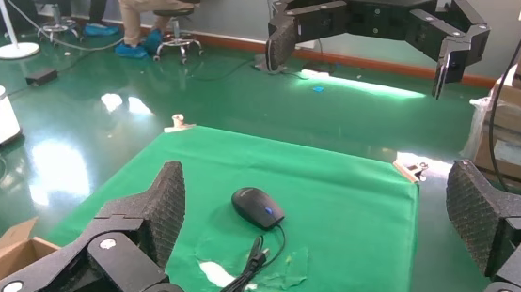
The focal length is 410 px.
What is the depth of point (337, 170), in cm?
87.9
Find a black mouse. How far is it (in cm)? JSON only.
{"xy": [257, 207], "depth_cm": 73.3}
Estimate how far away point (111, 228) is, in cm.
11.3
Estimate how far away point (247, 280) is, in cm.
62.7
